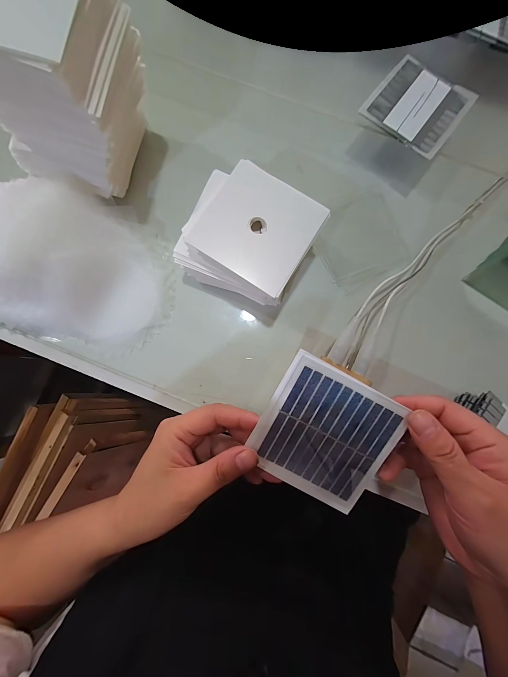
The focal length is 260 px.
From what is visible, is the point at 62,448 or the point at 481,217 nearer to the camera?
the point at 481,217

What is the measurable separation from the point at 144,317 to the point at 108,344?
0.05 m

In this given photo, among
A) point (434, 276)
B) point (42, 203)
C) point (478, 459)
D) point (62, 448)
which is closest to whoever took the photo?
point (478, 459)

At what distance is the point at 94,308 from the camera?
28.2cm

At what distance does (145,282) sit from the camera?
0.945ft

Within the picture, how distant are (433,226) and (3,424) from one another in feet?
2.91

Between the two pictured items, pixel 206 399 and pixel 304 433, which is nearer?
pixel 304 433

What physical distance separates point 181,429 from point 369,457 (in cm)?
14.2

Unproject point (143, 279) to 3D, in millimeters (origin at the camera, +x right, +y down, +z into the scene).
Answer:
(-121, -64, 287)

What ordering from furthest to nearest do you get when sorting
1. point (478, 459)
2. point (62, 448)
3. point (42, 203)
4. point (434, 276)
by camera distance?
1. point (62, 448)
2. point (434, 276)
3. point (42, 203)
4. point (478, 459)

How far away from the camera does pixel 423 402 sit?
7.38 inches

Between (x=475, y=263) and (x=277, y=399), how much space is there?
293mm

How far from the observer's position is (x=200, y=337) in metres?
0.30

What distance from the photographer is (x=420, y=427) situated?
0.587 feet

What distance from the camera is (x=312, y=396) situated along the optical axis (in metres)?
0.19

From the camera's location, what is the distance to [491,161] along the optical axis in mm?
316

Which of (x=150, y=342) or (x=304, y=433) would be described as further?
(x=150, y=342)

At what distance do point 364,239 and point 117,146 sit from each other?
272mm

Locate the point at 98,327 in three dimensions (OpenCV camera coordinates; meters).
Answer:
(-0.169, -0.012, 0.286)

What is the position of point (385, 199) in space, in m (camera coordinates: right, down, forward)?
(0.159, -0.168, 0.319)

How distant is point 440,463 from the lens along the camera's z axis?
17.1 centimetres

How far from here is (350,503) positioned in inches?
7.99

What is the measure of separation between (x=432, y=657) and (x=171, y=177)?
1.10 m
